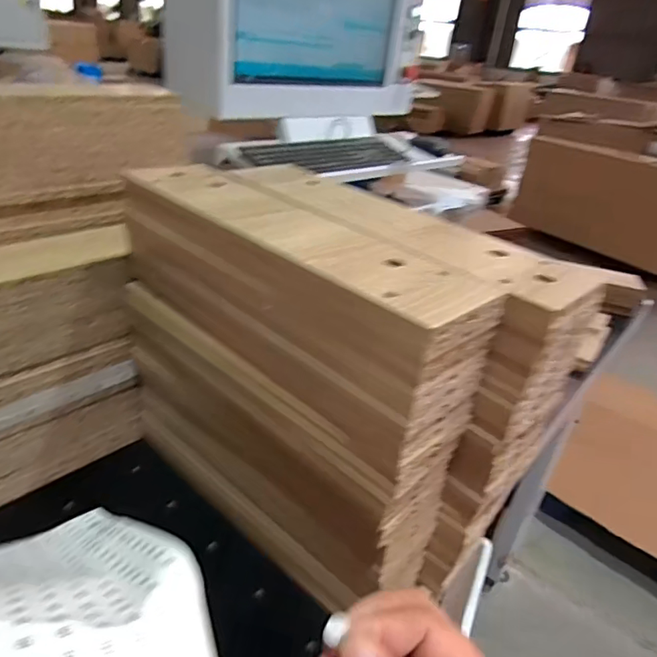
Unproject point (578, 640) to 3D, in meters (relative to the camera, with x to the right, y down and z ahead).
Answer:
(0.733, 0.915, 1.489)

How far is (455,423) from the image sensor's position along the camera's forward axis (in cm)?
39.0

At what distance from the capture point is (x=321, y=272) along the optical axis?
0.340m

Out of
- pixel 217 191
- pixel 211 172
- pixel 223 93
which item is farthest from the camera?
pixel 223 93

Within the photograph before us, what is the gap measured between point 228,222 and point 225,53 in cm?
75.1

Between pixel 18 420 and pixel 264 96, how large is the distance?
32.70 inches

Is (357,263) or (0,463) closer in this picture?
(357,263)

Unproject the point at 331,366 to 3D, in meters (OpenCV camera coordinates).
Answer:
(0.002, 0.028, 0.367)

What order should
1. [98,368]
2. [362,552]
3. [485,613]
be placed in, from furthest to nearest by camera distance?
[485,613] → [98,368] → [362,552]

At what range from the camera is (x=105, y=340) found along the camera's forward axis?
592 millimetres

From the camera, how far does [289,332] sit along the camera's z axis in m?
0.392

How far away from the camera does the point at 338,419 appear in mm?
380

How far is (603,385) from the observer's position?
2268 mm

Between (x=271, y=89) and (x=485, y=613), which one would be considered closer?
(x=271, y=89)

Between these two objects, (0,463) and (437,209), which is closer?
(0,463)

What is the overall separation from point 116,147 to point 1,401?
0.322 meters

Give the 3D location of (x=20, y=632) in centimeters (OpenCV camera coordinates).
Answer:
(-11.4, 11.3, 18.8)

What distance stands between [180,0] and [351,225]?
0.873 metres

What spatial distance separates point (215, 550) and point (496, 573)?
48.97 inches

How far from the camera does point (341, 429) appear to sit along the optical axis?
380 mm

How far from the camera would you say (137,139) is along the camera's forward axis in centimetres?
63.8

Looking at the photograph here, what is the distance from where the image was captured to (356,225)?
0.430 meters

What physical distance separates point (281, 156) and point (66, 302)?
612 millimetres
